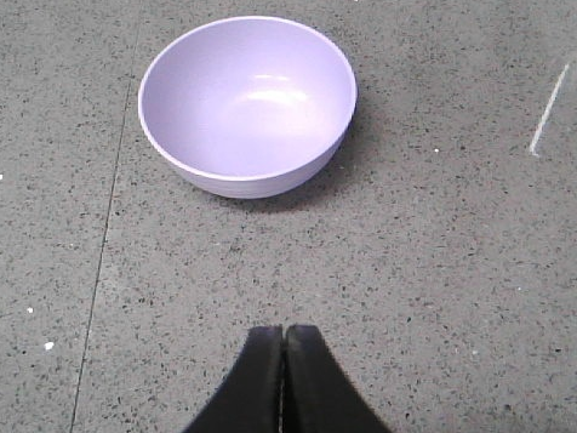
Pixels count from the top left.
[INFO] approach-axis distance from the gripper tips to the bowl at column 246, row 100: 32 centimetres.
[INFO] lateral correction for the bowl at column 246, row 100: Left.
